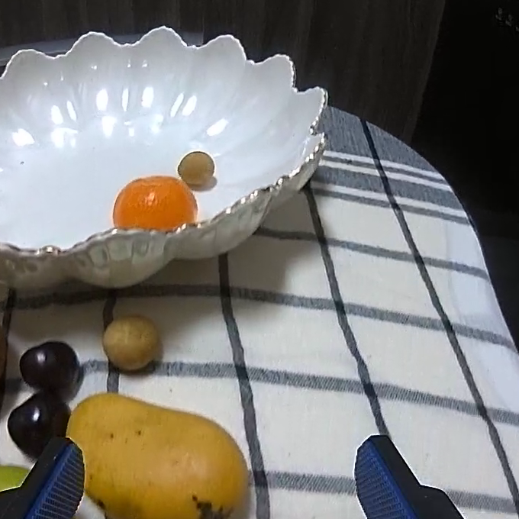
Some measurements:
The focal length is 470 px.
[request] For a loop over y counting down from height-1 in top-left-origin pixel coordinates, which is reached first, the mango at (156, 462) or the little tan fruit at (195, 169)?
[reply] The mango
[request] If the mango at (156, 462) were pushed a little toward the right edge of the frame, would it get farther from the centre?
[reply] No
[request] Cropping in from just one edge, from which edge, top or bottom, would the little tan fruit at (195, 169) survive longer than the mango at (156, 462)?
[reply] Bottom
